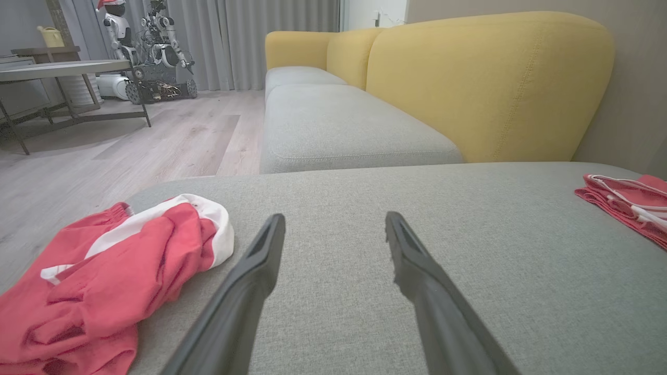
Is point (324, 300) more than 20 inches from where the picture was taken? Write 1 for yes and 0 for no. 0
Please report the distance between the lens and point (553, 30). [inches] 22
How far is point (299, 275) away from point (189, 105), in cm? 289
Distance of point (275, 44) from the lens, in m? 2.56
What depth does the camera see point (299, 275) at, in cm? 25
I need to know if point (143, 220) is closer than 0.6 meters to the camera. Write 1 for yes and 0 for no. 1
